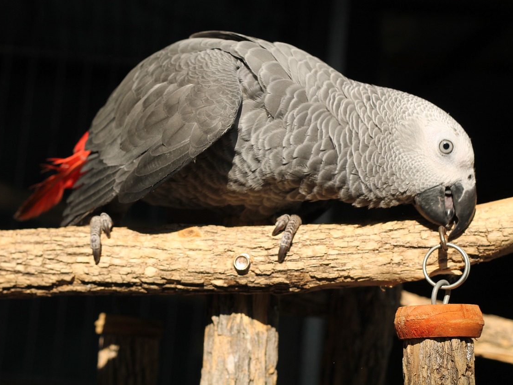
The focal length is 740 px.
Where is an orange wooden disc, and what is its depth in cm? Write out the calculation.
Position in the image: (439, 321)
Opposite edges: (394, 322), (483, 321)
Span in pixels = √((483 - 394)² + (322 - 321)²) = 89 px
Actual span ≈ 5.5 cm
Distance = focal length × actual span / span in pixels = 740 × 5.5 / 89 = 45.7 cm
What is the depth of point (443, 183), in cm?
53.6
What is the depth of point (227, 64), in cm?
58.7
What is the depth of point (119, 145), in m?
0.618
